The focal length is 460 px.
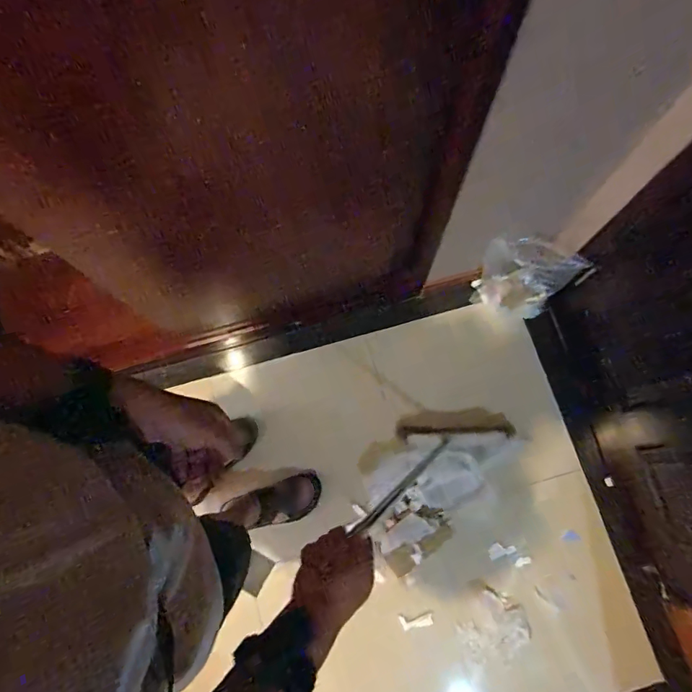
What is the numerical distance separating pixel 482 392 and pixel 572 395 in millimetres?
247

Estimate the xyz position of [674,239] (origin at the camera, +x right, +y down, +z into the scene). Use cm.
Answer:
(77.5, -25.1, 107.1)

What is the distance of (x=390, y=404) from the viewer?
142.4 centimetres

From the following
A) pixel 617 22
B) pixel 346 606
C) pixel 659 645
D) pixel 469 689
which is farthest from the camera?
pixel 469 689

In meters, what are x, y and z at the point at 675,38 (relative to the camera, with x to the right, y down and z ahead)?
(0.564, -0.525, 0.781)

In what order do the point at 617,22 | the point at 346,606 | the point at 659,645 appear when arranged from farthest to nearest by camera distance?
the point at 659,645
the point at 617,22
the point at 346,606

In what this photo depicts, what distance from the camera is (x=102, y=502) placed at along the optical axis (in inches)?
16.34

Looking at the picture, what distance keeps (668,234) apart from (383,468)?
93.8cm

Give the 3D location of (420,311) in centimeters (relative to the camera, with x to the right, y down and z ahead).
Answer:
(24.4, -11.2, 150.4)

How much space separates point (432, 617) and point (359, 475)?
16.24 inches

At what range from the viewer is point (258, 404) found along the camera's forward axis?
4.695 feet

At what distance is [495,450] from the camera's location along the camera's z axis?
1.306m

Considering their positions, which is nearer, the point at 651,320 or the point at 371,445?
the point at 651,320

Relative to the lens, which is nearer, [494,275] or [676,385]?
[676,385]

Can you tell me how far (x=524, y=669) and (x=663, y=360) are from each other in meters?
0.863

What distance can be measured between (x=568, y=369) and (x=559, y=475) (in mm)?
298

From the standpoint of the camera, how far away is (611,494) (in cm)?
117.6

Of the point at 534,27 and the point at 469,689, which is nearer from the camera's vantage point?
the point at 534,27

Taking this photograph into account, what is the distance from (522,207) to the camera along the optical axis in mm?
1166

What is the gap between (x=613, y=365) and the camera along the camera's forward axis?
121.2cm

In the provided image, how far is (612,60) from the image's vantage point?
0.841 meters

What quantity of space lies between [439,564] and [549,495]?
1.184 feet

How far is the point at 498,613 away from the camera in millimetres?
1203
